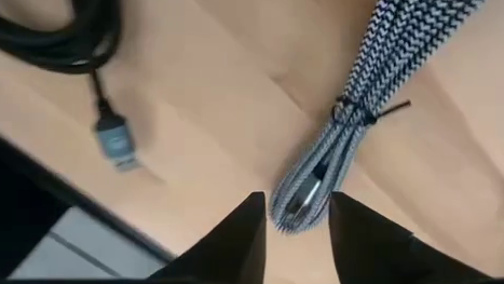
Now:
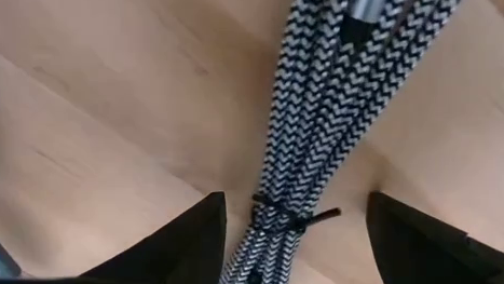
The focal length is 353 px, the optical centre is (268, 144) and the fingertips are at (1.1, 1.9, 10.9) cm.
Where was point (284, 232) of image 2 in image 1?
[354, 127]
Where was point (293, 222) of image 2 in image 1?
[364, 119]
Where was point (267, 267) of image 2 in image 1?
[334, 155]
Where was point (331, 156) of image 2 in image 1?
[407, 66]
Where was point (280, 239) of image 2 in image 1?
[350, 132]
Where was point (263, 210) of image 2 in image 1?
[343, 109]
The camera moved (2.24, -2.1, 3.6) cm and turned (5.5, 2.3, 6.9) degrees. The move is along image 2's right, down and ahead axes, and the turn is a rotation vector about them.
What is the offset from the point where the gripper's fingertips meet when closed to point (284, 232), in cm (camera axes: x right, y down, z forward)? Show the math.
In image 1: (354, 127)
Lens distortion: small
With the camera's turn undone = (354, 127) rotated by (-5.5, -2.3, -6.9) degrees = (338, 152)
Disparity in y = 152 - 232 = -80 px
Pixels from centre = 152 - 144 = 8 px
Depth = (focal length * move down - pixels from centre * move ahead) / disparity = (353 * (-2.1) - 8 * 3.6) / (-80) = (-741.3 - 28.8) / (-80) = -770.1 / (-80) = 9.6 cm
Right of the camera = (x - centre x) * depth / focal length = (284 - 268) * 9.6 / 353 = 0.4 cm
Down from the camera = (y - centre y) * depth / focal length = (232 - 144) * 9.6 / 353 = 2.4 cm
From the fingertips = (right, down, depth) - fingertips = (0.4, 2.4, 9.6) - (1.1, 1.9, 10.9) = (-0.7, 0.5, -1.3) cm
Between the fingers? yes
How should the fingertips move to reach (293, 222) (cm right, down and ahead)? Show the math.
In image 1: (364, 119)
Lens distortion: small
With the camera's turn undone = (364, 119) rotated by (-5.5, -2.3, -6.9) degrees = (347, 143)
Disparity in y = 143 - 222 = -79 px
Pixels from centre = 143 - 144 = -1 px
Depth = (focal length * move down - pixels from centre * move ahead) / disparity = (353 * (-2.1) - (-1) * 3.6) / (-79) = (-741.3 - (-3.6)) / (-79) = -737.7 / (-79) = 9.3 cm
Right of the camera = (x - centre x) * depth / focal length = (293 - 268) * 9.3 / 353 = 0.7 cm
Down from the camera = (y - centre y) * depth / focal length = (222 - 144) * 9.3 / 353 = 2.1 cm
From the fingertips = (right, down, depth) - fingertips = (0.7, 2.1, 9.3) - (1.1, 1.9, 10.9) = (-0.4, 0.2, -1.6) cm
Between the fingers? yes
